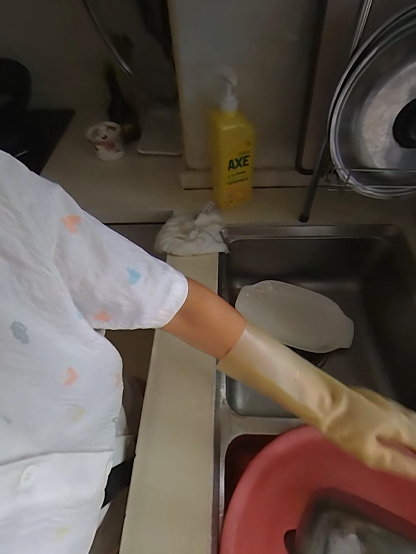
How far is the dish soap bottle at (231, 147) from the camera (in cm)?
60.5
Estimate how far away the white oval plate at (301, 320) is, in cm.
78.6
